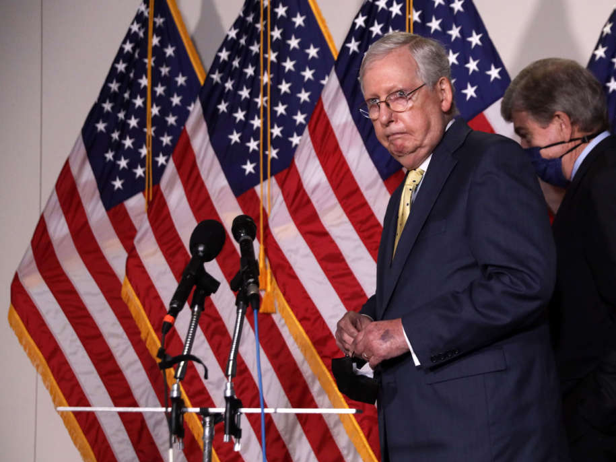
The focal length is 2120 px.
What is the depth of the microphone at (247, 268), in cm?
387.5
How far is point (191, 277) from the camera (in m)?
3.90
